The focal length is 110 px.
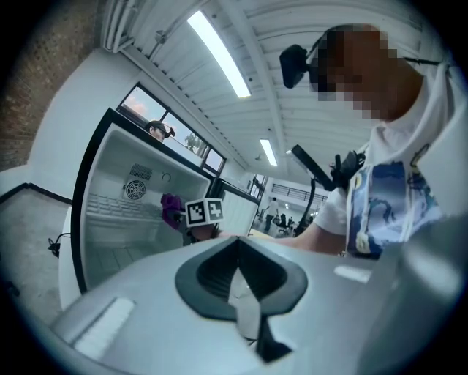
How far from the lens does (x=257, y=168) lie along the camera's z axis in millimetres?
4441

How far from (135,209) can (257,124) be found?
2475 millimetres

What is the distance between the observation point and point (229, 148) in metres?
3.59

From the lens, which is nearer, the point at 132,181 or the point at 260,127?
the point at 132,181

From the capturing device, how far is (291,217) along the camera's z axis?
3.85 m

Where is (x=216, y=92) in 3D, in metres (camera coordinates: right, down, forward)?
(-0.351, -1.659, 1.666)

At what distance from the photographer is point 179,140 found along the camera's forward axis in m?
2.51

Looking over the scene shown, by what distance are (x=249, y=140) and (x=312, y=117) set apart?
5.591 ft

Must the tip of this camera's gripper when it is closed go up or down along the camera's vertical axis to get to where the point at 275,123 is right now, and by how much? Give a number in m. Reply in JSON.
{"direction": "up", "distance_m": 1.064}

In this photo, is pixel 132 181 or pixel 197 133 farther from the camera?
pixel 197 133

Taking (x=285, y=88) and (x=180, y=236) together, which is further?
(x=285, y=88)

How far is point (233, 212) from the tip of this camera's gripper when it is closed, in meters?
0.40

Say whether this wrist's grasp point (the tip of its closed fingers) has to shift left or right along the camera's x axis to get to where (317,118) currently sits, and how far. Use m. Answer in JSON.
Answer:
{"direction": "right", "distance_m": 1.329}

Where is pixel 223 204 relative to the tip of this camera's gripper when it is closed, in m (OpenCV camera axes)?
(-0.055, 0.034, 0.319)

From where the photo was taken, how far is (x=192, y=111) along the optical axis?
2192 mm

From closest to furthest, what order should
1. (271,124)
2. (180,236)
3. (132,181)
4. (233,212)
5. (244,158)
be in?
1. (132,181)
2. (180,236)
3. (233,212)
4. (271,124)
5. (244,158)

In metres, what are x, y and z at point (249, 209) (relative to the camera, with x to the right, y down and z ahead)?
(0.077, 0.149, 0.606)

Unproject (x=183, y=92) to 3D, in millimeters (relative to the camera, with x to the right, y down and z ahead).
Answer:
(-1092, -1913, 1829)

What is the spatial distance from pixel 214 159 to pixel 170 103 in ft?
7.05

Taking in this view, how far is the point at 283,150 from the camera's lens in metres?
2.36

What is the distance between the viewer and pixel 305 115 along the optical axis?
1456 millimetres

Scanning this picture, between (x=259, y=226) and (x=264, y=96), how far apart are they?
408.6 cm

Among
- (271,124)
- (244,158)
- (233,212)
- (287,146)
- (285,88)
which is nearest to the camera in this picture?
(233,212)

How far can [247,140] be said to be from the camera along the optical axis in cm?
292.2

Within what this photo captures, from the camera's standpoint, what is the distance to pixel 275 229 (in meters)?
3.90

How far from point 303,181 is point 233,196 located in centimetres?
383.6

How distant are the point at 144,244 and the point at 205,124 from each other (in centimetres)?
286.2
